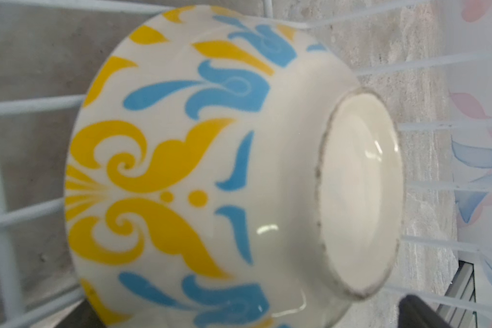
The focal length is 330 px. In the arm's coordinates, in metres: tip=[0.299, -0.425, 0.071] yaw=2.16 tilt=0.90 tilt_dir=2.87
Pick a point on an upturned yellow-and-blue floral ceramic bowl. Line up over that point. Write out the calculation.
Upturned yellow-and-blue floral ceramic bowl: at (197, 170)
Going straight down, the gripper lands at: (249, 315)
Offset right in the image ≈ -0.025 m
Offset up in the image ≈ 0.041 m
Image right, in the arm's axes = (cos(yaw), sin(yaw)) = (cos(2.16), sin(2.16)) = (-0.556, 0.831)
Image up, in the arm's axes = (-sin(yaw), cos(yaw)) = (-0.831, -0.556)
Move = offset right × image right + offset up × image up = -0.025 × (-0.556, 0.831) + 0.041 × (-0.831, -0.556) = (-0.020, -0.044) m
Target = tip + move = (0.299, -0.425) + (-0.020, -0.044) = (0.279, -0.469) m
Length of the move = √((-0.020)² + (-0.044)²) = 0.048 m
Already lined up (within 0.02 m)? 0.048 ≥ 0.02, so no
